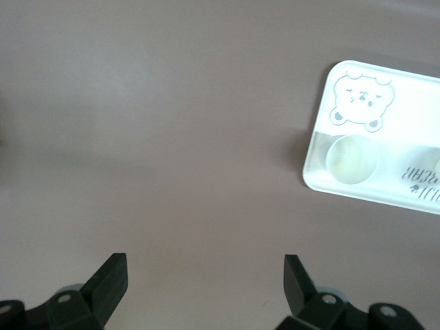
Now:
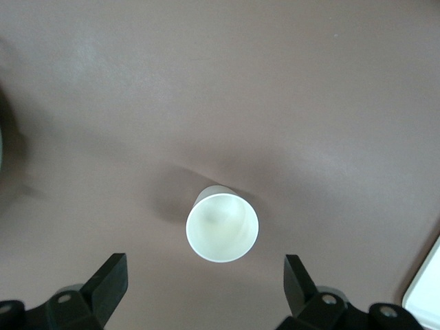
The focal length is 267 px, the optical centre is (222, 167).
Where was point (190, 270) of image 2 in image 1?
[117, 179]
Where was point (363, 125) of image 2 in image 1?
[218, 27]
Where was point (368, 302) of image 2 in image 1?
[274, 182]
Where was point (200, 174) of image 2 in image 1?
[101, 101]
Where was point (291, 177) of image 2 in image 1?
[172, 87]
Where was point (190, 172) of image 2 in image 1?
[94, 101]
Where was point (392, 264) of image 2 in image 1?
[286, 143]
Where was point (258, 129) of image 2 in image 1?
[133, 54]
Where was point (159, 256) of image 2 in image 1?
[92, 172]
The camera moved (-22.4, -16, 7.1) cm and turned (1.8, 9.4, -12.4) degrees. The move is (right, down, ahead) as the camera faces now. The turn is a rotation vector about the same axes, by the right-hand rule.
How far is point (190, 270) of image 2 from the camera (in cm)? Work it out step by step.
Match in image 1: (117, 179)
Lens distortion: small
Corrected for the turn = (117, 179) rotated by (-1.8, -9.4, 12.4) degrees = (62, 159)
Disparity in x = 62 - 190 = -128 px
Pixels from centre = 62 - 222 = -160 px
Depth = (focal length * move right - pixels from centre * move ahead) / disparity = (267 * (-22.4) - (-160) * 7.1) / (-128) = (-5980.8 - (-1136)) / (-128) = -4844.8 / (-128) = 37.9 cm
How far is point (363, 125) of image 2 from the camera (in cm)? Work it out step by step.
Match in image 1: (218, 27)
Lens distortion: small
Corrected for the turn = (218, 27) rotated by (-1.8, -9.4, 12.4) degrees = (204, 34)
Disparity in x = 204 - 363 = -159 px
Pixels from centre = 204 - 222 = -18 px
Depth = (focal length * move right - pixels from centre * move ahead) / disparity = (267 * (-22.4) - (-18) * 7.1) / (-159) = (-5980.8 - (-127.8)) / (-159) = -5853 / (-159) = 36.8 cm
